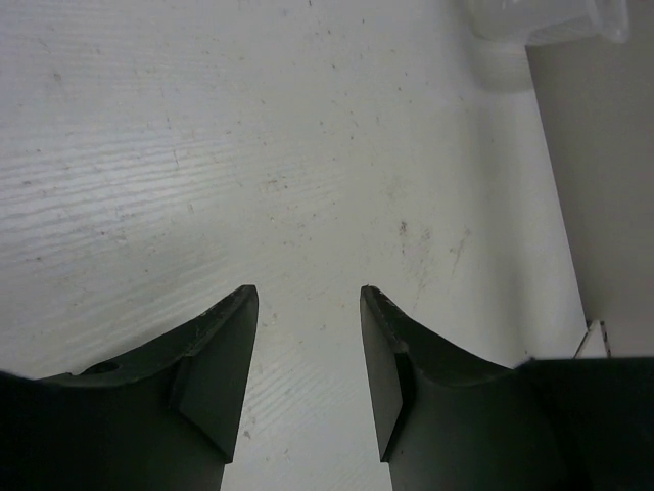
(1) what depth is the surface at (587, 110) at
Measure in mm. No need to be exact. Tell me briefly.
Solution: About 543 mm from the camera.
(2) Which is further off, the surface at (383, 309) or the surface at (449, 114)? Tell me briefly.
Solution: the surface at (449, 114)
(3) From this vantage point, how far off is the surface at (475, 278) (mm)? No need to be exact. Tell me briefly.
Solution: 362 mm or so.
